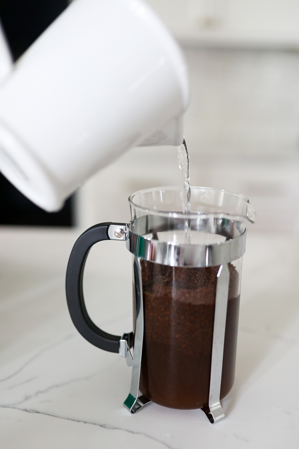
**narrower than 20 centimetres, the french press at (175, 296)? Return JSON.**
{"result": true}

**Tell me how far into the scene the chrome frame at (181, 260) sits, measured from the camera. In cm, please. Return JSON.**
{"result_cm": 50.0}

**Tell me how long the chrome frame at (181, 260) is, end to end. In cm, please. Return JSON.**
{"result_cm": 17.5}

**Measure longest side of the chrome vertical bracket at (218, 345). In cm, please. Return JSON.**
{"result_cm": 13.7}

